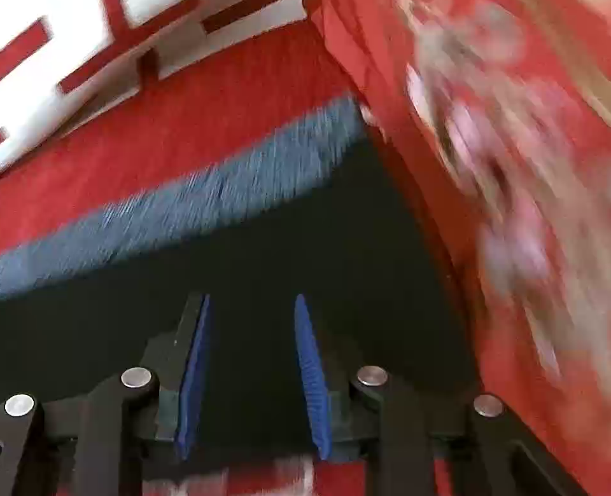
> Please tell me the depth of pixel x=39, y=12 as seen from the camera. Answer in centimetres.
About 15.5 centimetres.
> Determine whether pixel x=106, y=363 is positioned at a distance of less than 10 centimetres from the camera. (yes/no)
no
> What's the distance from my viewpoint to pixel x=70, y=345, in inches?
Roughly 6.2 inches.
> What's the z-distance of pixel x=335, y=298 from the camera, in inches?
Depth: 5.6 inches.
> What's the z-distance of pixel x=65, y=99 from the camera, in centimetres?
The depth is 20.2 centimetres.
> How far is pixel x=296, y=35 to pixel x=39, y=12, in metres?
roughly 0.156 metres
